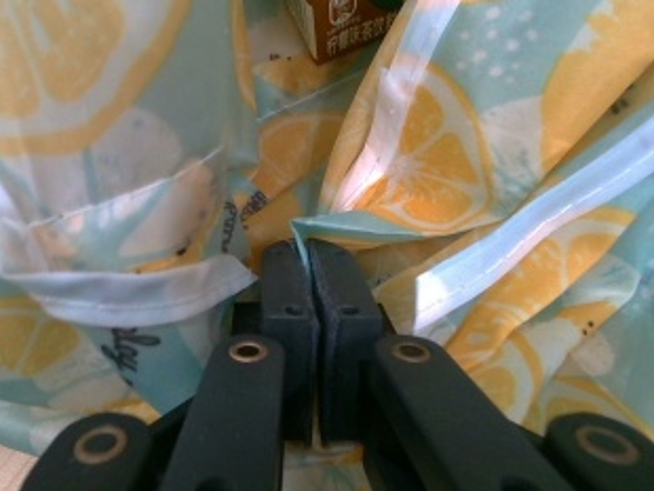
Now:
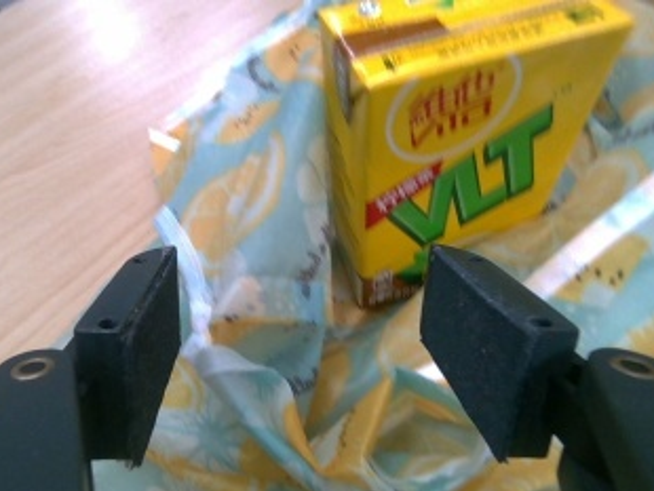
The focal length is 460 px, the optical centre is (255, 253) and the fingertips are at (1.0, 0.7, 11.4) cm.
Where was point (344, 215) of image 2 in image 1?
out of view
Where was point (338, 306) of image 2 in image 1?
[285, 67]
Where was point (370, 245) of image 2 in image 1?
out of view
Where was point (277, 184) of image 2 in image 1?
out of view
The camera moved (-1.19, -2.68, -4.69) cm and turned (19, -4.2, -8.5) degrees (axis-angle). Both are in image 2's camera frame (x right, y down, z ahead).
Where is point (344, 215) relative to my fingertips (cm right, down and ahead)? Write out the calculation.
In image 1: out of view, so can't triangulate
Depth ≈ 16.2 cm
Right of the camera = (x - centre x) * depth / focal length = (344 - 255) * 16.2 / 460 = 3.1 cm
Down from the camera = (y - centre y) * depth / focal length = (215 - 253) * 16.2 / 460 = -1.3 cm
From the fingertips = (right, down, depth) - fingertips = (3.1, -1.3, 16.2) - (1.0, 0.7, 11.4) = (2.1, -2.0, 4.8) cm
Would the fingertips close on that exact spot? no
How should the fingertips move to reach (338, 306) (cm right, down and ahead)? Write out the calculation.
In image 1: (285, 67)
Lens distortion: small
With the camera's turn undone = (285, 67) rotated by (-19, 4.2, 8.5) degrees = (331, 236)
Shift in y = 236 - 306 = -70 px
Pixels from centre = 236 - 253 = -17 px
Depth = (focal length * move down - pixels from centre * move ahead) / shift = (460 * (-2.68) - (-17) * (-4.69)) / (-70) = (-1232.8 - 79.73) / (-70) = -1312.53 / (-70) = 18.8 cm
Right of the camera = (x - centre x) * depth / focal length = (338 - 255) * 18.8 / 460 = 3.4 cm
Down from the camera = (y - centre y) * depth / focal length = (306 - 253) * 18.8 / 460 = 2.2 cm
From the fingertips = (right, down, depth) - fingertips = (3.4, 2.2, 18.8) - (1.0, 0.7, 11.4) = (2.4, 1.5, 7.4) cm
Would the fingertips close on that exact spot? no
